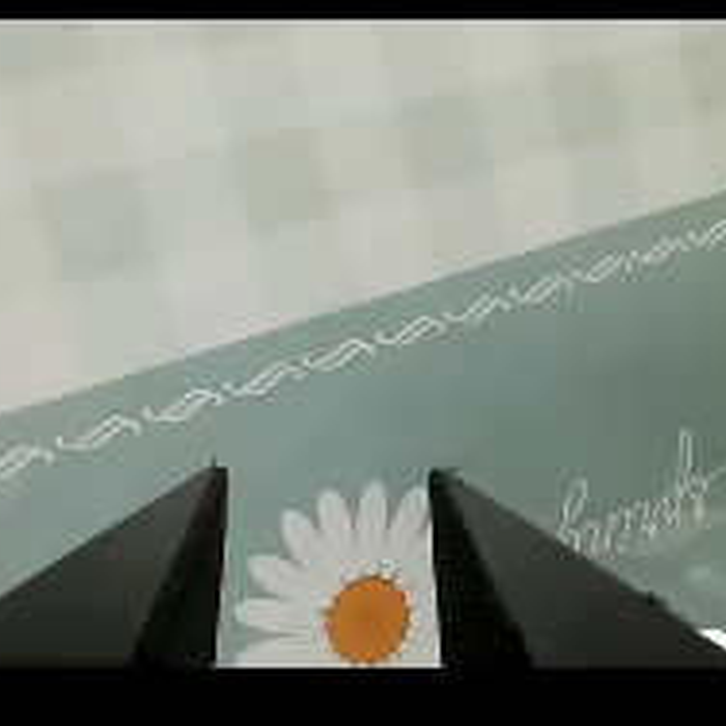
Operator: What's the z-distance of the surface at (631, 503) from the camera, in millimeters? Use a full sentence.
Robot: The surface at (631, 503) lies at roughly 442 mm from the camera.
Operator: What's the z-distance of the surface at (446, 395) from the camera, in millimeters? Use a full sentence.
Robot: The surface at (446, 395) lies at roughly 406 mm from the camera.
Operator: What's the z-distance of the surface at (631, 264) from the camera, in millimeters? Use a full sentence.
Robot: The surface at (631, 264) lies at roughly 441 mm from the camera.
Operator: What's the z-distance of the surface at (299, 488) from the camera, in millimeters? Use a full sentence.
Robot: The surface at (299, 488) lies at roughly 382 mm from the camera.
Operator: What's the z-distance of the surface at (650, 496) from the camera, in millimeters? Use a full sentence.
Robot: The surface at (650, 496) lies at roughly 446 mm from the camera.
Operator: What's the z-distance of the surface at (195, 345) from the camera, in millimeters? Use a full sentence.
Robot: The surface at (195, 345) lies at roughly 366 mm from the camera.
